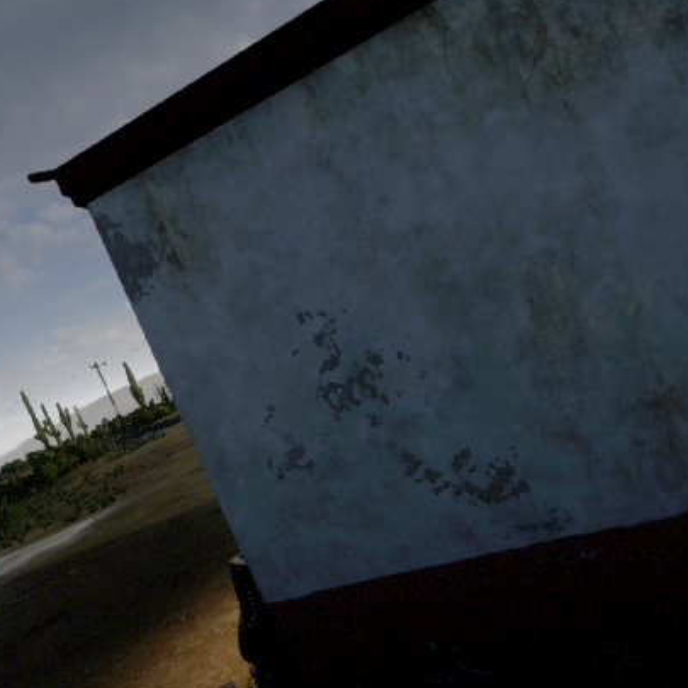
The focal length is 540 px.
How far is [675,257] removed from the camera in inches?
118

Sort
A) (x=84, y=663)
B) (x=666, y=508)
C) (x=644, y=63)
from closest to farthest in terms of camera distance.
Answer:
(x=644, y=63), (x=666, y=508), (x=84, y=663)

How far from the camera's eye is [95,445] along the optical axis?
3697cm

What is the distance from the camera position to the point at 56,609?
9.43 metres

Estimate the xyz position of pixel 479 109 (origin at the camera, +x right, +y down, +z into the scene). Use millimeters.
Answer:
(737, -1264, 3138)

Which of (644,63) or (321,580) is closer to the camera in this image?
(644,63)

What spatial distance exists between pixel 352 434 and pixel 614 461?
1.59 m

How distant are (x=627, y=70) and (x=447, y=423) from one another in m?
2.09

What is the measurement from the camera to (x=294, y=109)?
3382 mm

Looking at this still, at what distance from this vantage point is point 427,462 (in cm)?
350

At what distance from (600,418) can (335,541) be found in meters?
1.91

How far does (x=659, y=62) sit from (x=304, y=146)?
74.3 inches

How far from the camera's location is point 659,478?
3168 millimetres

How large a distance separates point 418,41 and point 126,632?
24.5 feet

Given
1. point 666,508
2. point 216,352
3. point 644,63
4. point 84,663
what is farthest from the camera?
point 84,663

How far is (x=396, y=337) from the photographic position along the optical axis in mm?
3427

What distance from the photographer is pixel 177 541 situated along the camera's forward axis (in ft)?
34.5

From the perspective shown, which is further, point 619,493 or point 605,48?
point 619,493

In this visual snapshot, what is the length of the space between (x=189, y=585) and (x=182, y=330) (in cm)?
545

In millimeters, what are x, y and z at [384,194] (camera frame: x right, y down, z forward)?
(236, -868, 3324)

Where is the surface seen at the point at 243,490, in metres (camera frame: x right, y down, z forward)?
(-0.74, 1.07, 3.86)

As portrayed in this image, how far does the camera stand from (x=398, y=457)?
3538 mm

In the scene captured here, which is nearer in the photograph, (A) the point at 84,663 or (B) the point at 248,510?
(B) the point at 248,510
